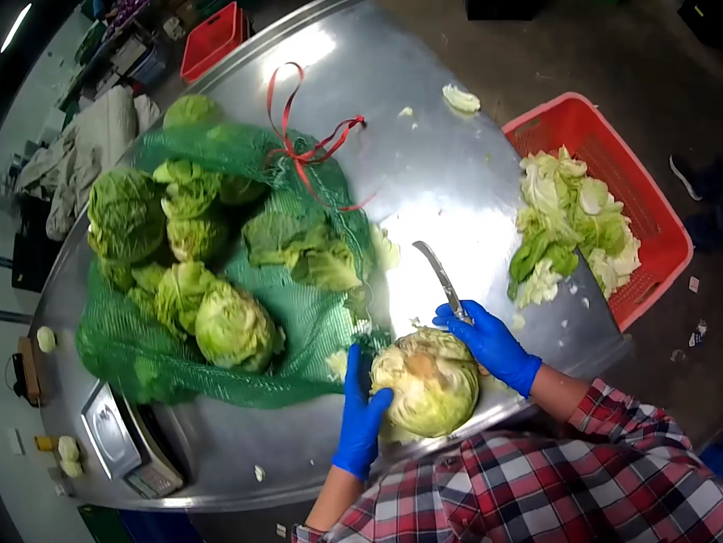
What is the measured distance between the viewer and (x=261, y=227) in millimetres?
571

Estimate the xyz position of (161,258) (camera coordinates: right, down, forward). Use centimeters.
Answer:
(-40.9, -2.3, 55.4)

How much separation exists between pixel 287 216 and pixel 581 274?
514 mm

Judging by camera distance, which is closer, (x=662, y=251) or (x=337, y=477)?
(x=337, y=477)

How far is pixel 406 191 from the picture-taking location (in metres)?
0.533

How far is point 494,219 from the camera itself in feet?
1.573

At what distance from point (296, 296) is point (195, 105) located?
460mm

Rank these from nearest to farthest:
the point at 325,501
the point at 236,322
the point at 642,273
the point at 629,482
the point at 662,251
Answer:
the point at 629,482
the point at 325,501
the point at 236,322
the point at 662,251
the point at 642,273

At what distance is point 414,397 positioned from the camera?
0.341 metres

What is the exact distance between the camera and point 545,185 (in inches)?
18.11

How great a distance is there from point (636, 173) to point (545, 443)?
2.541ft

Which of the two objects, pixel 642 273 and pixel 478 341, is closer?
pixel 478 341

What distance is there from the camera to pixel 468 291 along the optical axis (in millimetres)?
475

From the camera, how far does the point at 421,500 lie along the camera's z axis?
0.700 feet

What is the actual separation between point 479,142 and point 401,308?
32.1cm

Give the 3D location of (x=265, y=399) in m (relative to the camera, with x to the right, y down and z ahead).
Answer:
(-0.158, 0.201, 0.463)

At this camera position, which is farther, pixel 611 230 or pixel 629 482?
pixel 611 230

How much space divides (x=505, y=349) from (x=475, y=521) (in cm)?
21.2

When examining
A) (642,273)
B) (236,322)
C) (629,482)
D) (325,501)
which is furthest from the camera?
(642,273)

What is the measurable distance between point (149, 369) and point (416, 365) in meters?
0.472

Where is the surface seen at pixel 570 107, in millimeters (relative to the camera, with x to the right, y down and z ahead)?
(551, -450, 645)

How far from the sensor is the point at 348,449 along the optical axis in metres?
0.355

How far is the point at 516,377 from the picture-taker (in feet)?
1.052
